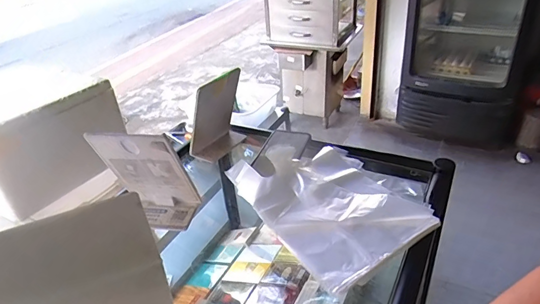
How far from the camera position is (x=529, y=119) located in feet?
7.704

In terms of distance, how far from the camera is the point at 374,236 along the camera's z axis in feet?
1.700

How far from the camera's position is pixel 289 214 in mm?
559

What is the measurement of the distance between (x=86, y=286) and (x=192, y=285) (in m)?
0.424

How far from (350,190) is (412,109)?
7.477 feet

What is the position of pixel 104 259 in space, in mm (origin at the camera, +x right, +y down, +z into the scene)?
(-185, 121, 433)

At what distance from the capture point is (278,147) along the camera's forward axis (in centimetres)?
65.3

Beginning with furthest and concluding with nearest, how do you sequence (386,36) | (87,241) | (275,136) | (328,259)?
(386,36) > (275,136) > (328,259) > (87,241)

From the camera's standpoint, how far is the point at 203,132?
71.7 cm

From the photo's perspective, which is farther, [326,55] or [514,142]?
[326,55]

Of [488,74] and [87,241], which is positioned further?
[488,74]

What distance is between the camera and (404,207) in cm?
54.5

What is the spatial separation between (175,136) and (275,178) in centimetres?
114.3

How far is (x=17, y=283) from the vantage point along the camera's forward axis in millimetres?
406

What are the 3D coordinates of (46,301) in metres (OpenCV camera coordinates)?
(-0.250, 0.167, 0.432)

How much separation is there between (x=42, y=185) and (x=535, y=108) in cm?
262.7

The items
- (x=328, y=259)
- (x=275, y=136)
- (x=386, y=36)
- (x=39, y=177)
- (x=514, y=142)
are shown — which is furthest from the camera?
(x=386, y=36)

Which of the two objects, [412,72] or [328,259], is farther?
[412,72]

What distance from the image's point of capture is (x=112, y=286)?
0.456m

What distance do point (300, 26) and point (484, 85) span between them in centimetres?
129.9

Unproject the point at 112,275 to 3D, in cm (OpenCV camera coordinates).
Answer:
(-18.4, 14.5, 45.2)

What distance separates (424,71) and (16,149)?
2.414 m

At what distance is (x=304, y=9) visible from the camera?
2.764m
